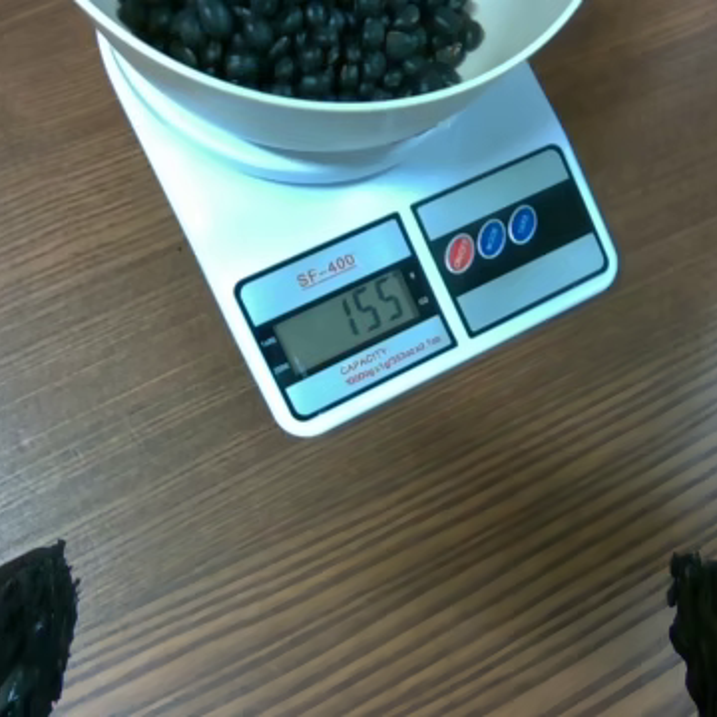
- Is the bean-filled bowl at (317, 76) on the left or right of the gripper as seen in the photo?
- Left.
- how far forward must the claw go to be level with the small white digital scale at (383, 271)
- Roughly 16.1 cm.
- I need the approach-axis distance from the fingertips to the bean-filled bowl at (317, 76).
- Roughly 15.5 cm.
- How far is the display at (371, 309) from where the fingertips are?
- Roughly 15.6 cm.
